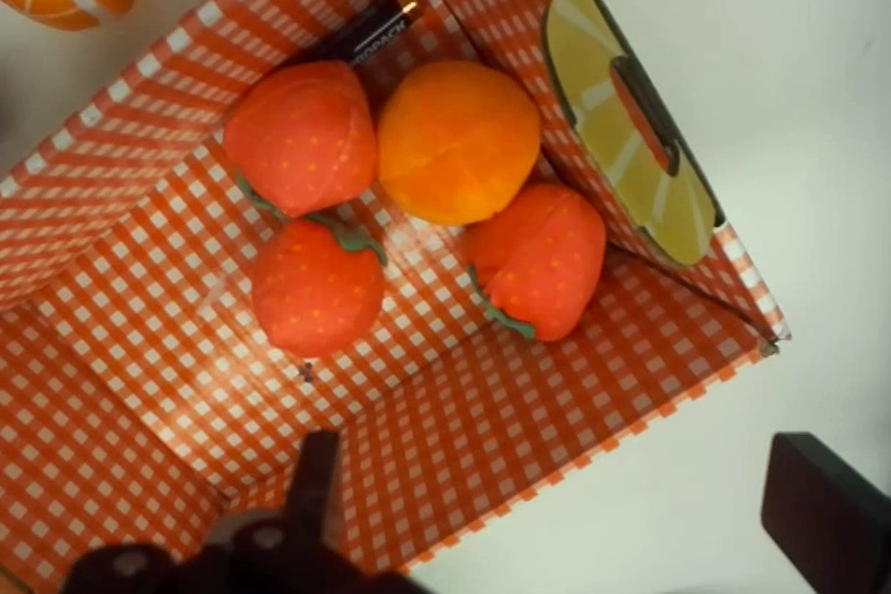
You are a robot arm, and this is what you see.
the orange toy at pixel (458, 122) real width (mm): 55
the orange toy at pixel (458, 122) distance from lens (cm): 26
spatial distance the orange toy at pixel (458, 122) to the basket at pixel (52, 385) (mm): 196
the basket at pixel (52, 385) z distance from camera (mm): 325
